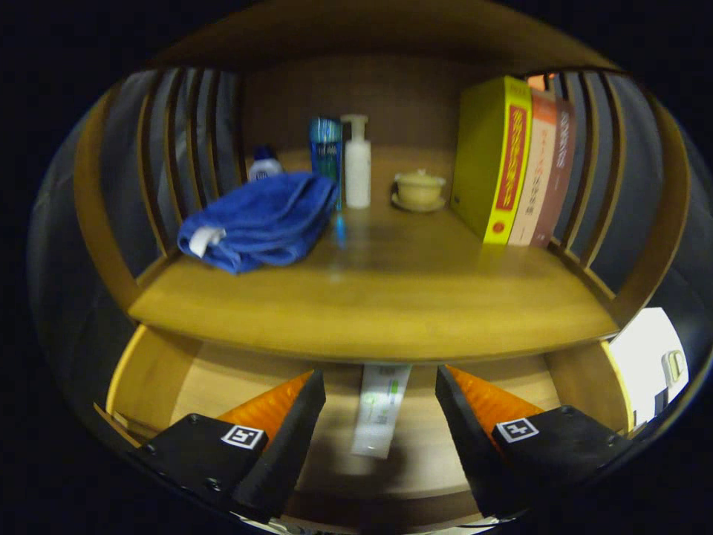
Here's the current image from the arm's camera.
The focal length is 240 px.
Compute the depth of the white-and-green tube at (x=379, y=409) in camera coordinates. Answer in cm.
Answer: 20.5 cm
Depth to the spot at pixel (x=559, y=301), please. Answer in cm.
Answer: 18.5 cm
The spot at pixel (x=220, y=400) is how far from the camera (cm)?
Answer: 21.5 cm
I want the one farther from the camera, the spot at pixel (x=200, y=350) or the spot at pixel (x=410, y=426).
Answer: the spot at pixel (x=200, y=350)
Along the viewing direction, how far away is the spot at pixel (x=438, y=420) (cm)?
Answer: 19.7 cm
